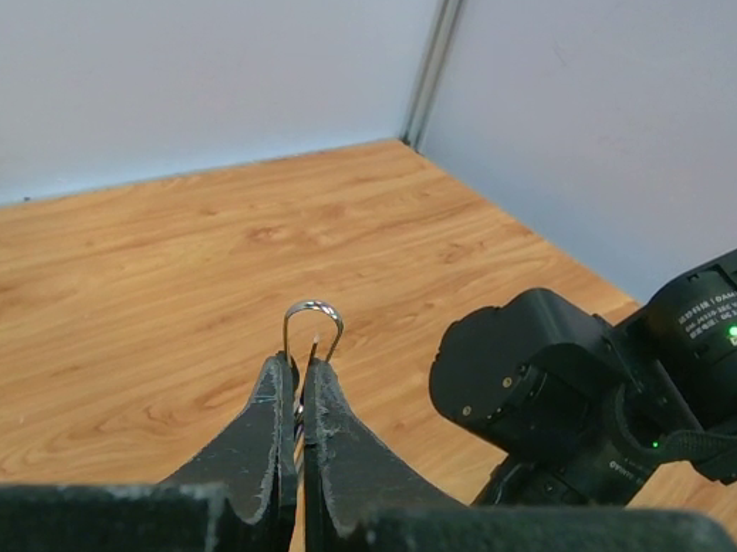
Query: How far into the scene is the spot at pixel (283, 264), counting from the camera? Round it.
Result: around 0.67 meters
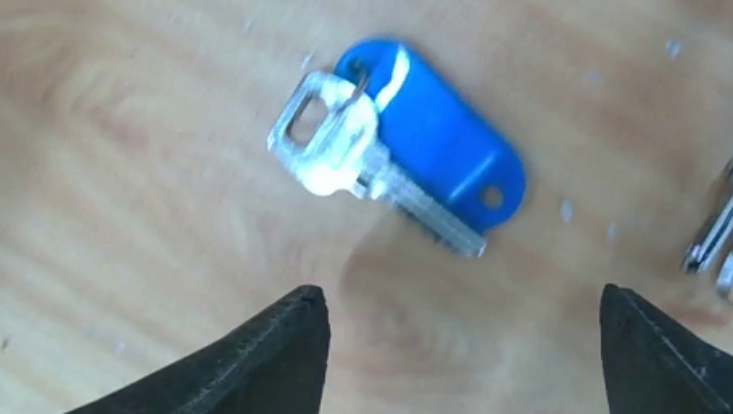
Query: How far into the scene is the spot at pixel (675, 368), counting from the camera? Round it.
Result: around 0.09 meters
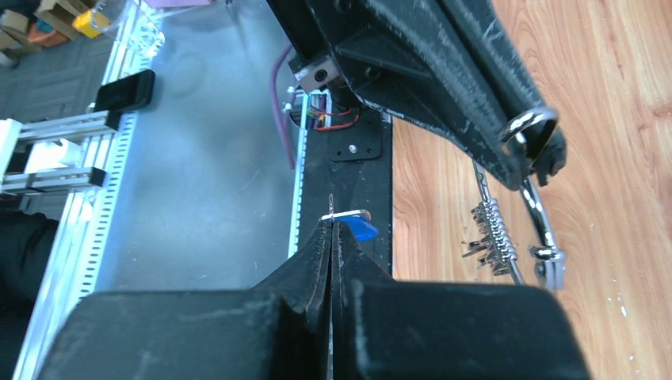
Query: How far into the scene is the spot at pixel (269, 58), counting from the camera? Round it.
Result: around 0.55 meters
